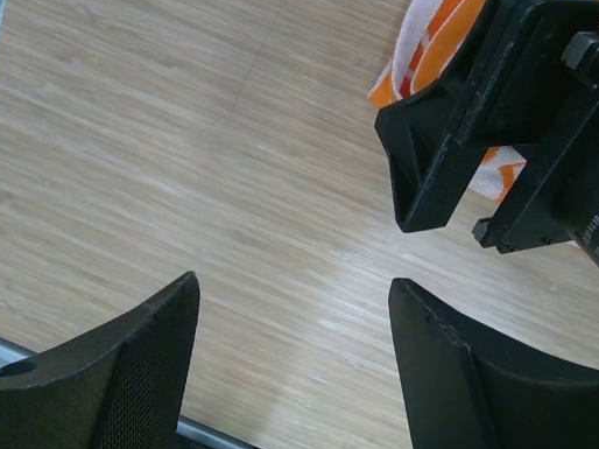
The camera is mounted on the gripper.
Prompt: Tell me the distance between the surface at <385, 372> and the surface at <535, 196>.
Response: About 20.6 centimetres, straight-line.

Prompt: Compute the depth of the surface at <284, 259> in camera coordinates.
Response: Maybe 32.0 centimetres.

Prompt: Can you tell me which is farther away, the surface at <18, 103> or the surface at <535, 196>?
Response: The surface at <18, 103> is the farther one.

